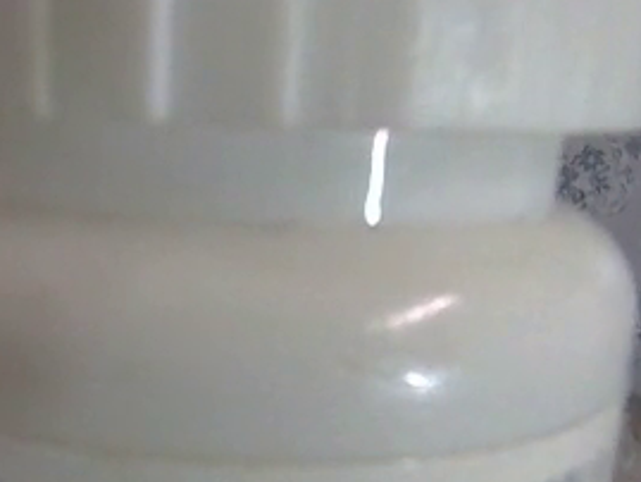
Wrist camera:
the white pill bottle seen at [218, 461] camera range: 4.5 cm
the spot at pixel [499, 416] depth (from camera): 5.0 cm
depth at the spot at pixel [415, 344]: 4.8 cm
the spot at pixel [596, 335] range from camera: 5.6 cm
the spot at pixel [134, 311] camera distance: 4.5 cm
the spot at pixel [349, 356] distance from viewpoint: 4.6 cm
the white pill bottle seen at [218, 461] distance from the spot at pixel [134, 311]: 0.8 cm
